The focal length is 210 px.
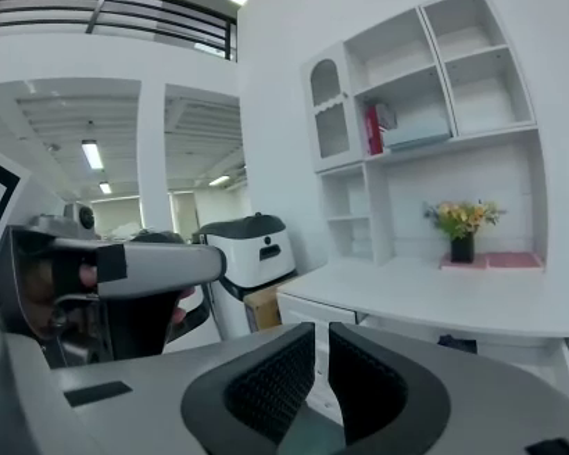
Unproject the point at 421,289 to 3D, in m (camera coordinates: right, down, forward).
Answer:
(0.447, 0.215, 0.592)

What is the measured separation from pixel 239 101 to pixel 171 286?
7.576ft

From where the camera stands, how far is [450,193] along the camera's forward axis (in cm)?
75.9

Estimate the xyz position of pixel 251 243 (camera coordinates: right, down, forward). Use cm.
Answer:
(-18.9, 9.2, 123.0)

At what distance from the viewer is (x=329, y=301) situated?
0.685 m

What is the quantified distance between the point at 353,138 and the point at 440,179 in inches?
18.06

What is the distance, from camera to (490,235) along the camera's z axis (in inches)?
25.33

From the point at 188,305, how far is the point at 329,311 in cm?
69.2

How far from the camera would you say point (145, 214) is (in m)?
1.477

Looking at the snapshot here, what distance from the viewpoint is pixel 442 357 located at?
0.058 m

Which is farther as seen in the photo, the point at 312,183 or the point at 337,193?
the point at 312,183

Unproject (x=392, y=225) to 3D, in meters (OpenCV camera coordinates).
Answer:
(0.559, -0.008, 1.002)

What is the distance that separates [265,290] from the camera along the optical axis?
110.3 cm

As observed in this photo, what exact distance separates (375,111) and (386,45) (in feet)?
1.344

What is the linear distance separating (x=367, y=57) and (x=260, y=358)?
1338 mm

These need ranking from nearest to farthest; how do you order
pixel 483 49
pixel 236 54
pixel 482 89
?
pixel 483 49 < pixel 482 89 < pixel 236 54

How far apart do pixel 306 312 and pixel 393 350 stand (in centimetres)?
73.7

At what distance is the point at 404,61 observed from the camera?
30.47 inches

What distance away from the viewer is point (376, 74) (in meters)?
0.902

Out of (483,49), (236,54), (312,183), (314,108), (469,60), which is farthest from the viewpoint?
(236,54)

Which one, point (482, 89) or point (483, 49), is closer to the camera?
point (483, 49)

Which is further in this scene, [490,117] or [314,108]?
[314,108]

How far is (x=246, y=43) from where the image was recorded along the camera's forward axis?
5.834 ft
